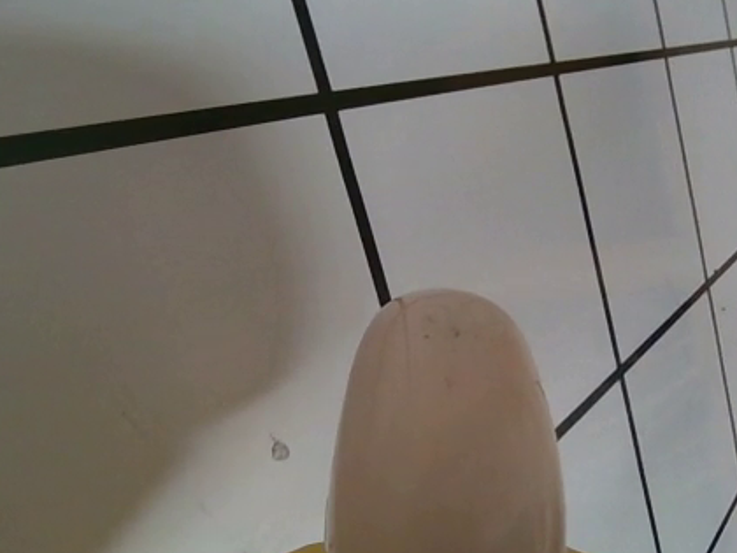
Q1. Tell me the distance between the camera and the surface at 165,292. Use cm. No need to be exact. Digits only.
A1. 11

Q2. Depth ordering question: the surface at 35,18 in front of the surface at 572,348 relative to the camera?
A2. Yes.

Q3. Give the depth of the surface at 653,48 relative to the camera. Use cm. No need to be exact. Digits only.
A3. 28

Q4. Report the depth value at the surface at 515,53. Use cm. No need to be exact. Digits only.
A4. 20

Q5. 9.5cm — is the surface at 339,50 closer than that to the camera?
A5. No.

Q6. If you stretched a string from the surface at 515,53 straight to the surface at 339,50, how long would it be? Use cm. No need to be exact. Digits only.
A6. 7

Q7. depth of the surface at 511,229
Use cm. No need to be exact. Digits only.
A7. 19

